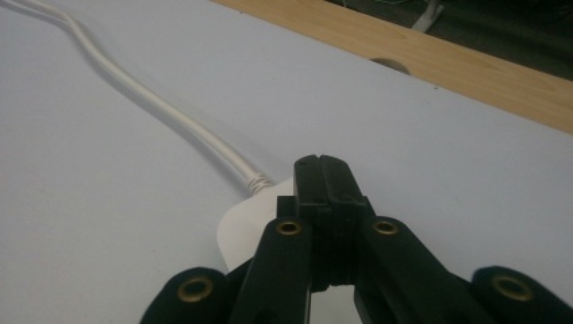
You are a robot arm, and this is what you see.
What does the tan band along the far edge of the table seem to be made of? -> Wood or wood-look laminate
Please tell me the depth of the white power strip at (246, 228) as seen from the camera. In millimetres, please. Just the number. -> 139
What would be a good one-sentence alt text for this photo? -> A black gripper hovers over a white object with a cord on a pale tabletop.
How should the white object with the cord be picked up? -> Grip it by its solid body rather than pulling on the cord.
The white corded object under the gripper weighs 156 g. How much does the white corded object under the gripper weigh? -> 156 g
